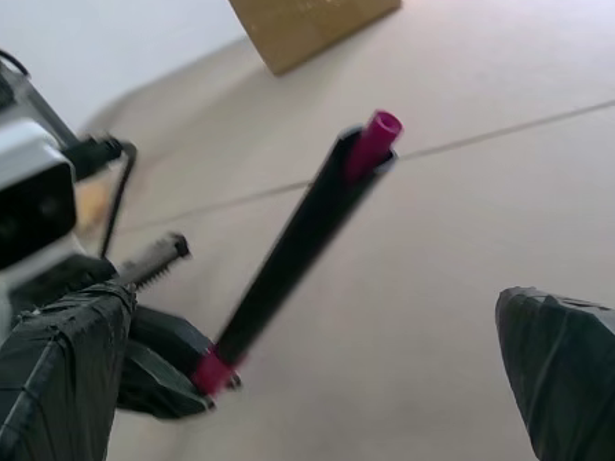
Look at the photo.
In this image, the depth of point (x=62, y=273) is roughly 8.4 in.
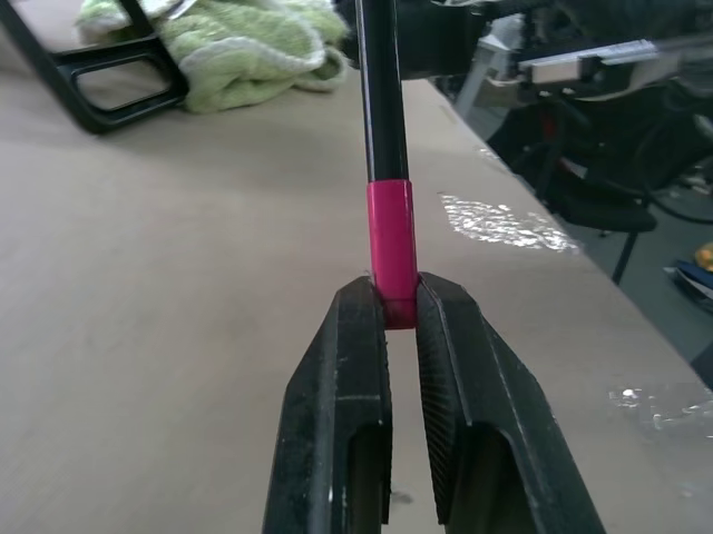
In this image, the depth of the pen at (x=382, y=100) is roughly 3.9 in.
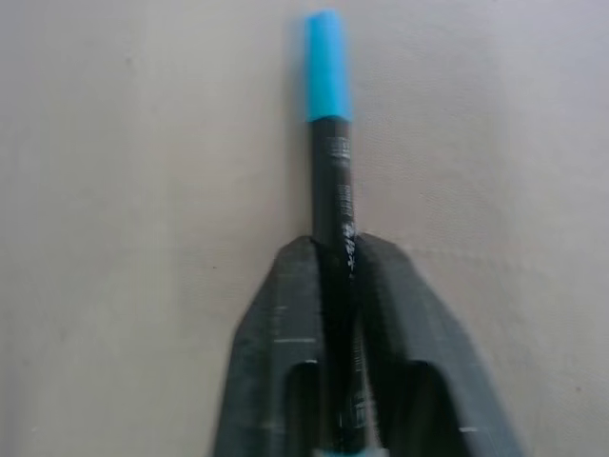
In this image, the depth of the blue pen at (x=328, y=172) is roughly 3.9 in.
